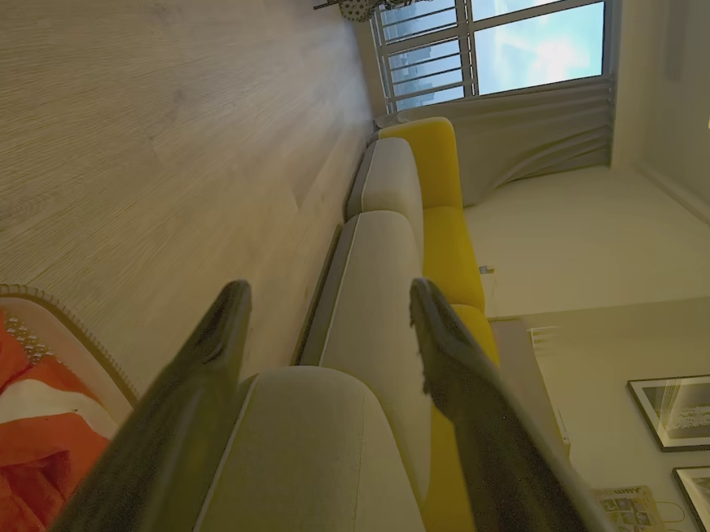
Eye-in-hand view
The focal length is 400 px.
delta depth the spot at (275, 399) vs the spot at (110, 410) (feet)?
Approximately 0.9 ft.

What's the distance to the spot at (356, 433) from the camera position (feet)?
Approximately 2.1 ft.

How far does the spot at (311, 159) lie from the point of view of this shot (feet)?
Approximately 5.5 ft.

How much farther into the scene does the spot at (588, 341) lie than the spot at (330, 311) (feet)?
Approximately 3.6 ft.

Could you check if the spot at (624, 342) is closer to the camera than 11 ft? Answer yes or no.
Yes.

